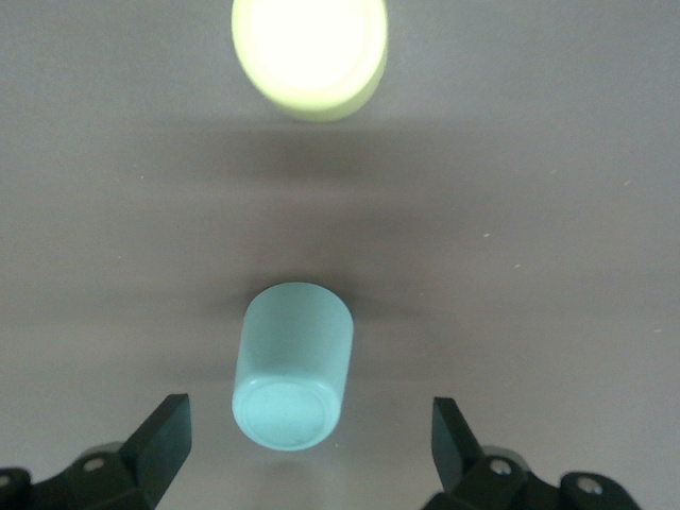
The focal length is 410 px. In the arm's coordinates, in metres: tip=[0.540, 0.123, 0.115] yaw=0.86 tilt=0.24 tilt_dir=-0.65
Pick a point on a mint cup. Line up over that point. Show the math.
Mint cup: at (299, 328)
Where the gripper would land: (321, 289)
Gap right in the image: about -0.012 m
Gap up in the image: about -0.006 m
Image right, in the arm's axes = (cos(yaw), sin(yaw)) = (cos(0.86), sin(0.86)) = (0.652, 0.758)
Image up, in the arm's axes = (-sin(yaw), cos(yaw)) = (-0.758, 0.652)
Move = gap right * image right + gap up * image up = -0.012 * (0.652, 0.758) + (-0.006) * (-0.758, 0.652) = (-0.003, -0.013) m
Goal = tip + move = (0.540, 0.123) + (-0.003, -0.013) = (0.537, 0.110) m
Distance to move = sqrt((-0.003)^2 + (-0.013)^2) = 0.013 m
Lined up to begin with (within 0.02 m)? 0.013 < 0.02, so yes
